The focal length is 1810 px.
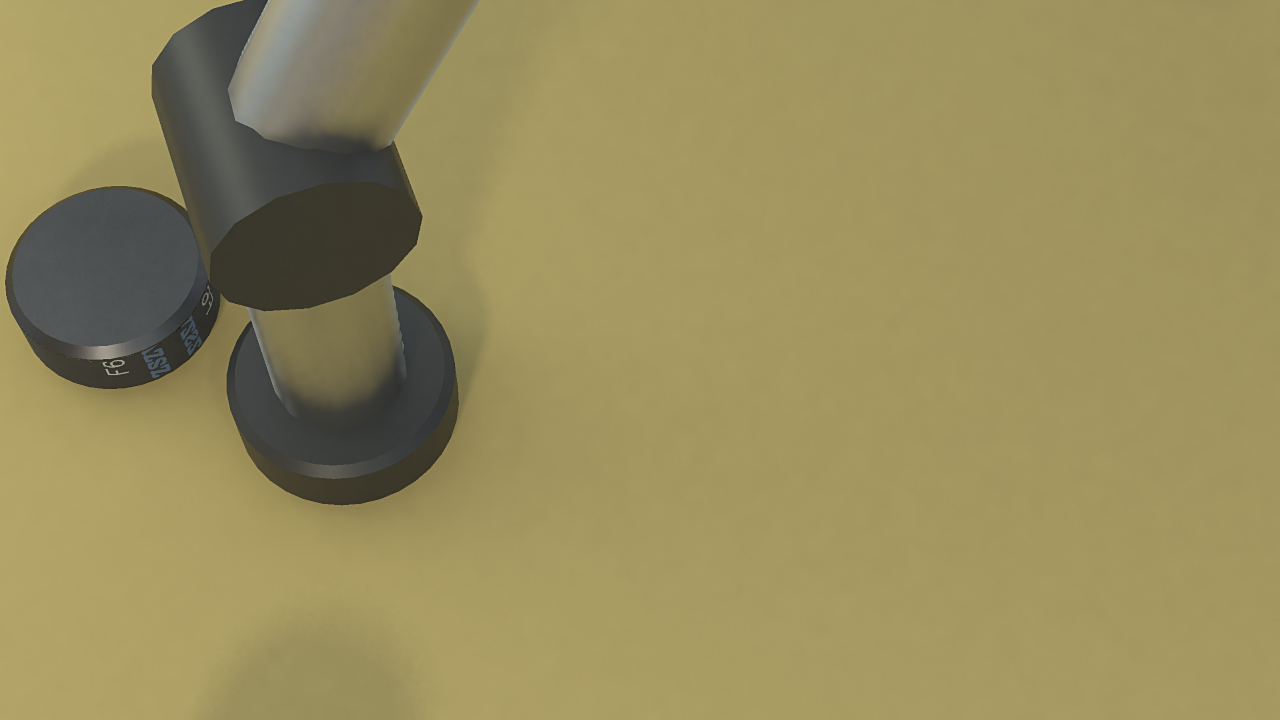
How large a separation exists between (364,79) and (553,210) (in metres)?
0.284

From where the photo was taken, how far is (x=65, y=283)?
755mm

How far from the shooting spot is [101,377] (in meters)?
0.757

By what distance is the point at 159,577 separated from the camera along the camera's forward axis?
733mm

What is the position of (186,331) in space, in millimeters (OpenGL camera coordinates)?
(-190, 12, -759)

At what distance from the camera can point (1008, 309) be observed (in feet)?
2.635

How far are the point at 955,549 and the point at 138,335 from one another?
0.349m

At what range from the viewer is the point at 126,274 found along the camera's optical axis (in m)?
0.758

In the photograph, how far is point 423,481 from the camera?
756 millimetres

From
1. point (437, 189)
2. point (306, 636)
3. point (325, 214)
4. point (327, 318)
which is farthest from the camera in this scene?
point (437, 189)

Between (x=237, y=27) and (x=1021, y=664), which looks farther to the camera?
(x=1021, y=664)

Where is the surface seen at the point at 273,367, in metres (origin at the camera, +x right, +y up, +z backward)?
(-0.141, -0.003, -0.697)

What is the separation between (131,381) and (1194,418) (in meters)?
0.455

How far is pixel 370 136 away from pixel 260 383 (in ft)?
0.662

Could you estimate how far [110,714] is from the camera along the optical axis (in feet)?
2.318

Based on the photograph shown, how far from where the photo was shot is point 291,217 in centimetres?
56.5

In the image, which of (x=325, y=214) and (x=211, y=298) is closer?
(x=325, y=214)

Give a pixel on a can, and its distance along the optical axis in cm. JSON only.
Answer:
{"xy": [111, 287], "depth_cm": 75.5}
